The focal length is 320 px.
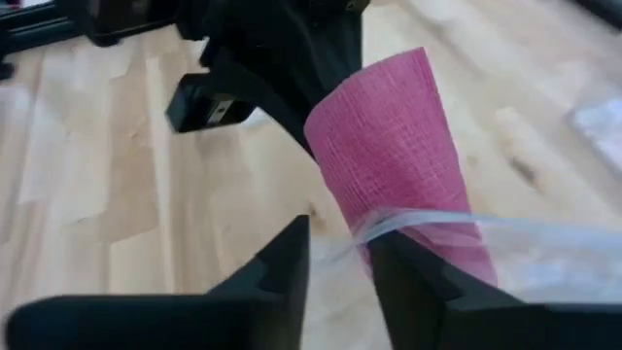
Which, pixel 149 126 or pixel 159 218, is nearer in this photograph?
pixel 159 218

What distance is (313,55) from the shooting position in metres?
0.121

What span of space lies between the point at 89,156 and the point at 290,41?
11.52 inches

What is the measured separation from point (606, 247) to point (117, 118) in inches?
18.17

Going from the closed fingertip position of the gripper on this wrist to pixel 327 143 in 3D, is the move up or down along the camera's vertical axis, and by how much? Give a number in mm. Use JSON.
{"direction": "up", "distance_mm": 30}

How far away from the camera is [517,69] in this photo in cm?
33.6

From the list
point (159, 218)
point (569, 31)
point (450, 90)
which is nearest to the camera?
point (159, 218)

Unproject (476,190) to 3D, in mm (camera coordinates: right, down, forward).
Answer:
(140, 12, 265)

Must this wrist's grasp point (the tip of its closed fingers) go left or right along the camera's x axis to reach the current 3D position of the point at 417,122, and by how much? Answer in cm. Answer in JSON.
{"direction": "right", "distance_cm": 2.5}

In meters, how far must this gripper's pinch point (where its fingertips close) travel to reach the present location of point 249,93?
0.075

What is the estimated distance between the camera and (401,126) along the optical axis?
0.104 m

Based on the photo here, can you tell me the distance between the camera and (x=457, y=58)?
1.156 feet

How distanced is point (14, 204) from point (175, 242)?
17.2 cm

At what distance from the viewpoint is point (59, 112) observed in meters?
0.356

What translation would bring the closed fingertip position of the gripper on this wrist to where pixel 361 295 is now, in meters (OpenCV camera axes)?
(0.025, 0.068, 0.118)

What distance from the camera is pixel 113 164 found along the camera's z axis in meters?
0.308

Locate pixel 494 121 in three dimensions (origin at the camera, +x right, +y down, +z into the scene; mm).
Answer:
(177, -53, 302)

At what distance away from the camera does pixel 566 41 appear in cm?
35.5

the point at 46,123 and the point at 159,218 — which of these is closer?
the point at 159,218

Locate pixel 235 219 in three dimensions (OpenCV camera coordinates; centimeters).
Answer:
(-6.4, 3.7, 26.7)

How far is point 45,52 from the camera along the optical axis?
1.382 feet

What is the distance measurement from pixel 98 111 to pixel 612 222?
498mm

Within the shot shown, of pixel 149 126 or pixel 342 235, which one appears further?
pixel 149 126

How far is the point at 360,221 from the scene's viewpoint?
4.29 inches

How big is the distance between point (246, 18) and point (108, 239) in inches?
9.21

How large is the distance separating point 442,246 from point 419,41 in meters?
0.338

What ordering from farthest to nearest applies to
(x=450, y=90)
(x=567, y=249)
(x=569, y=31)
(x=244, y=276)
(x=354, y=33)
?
(x=569, y=31) → (x=450, y=90) → (x=567, y=249) → (x=354, y=33) → (x=244, y=276)
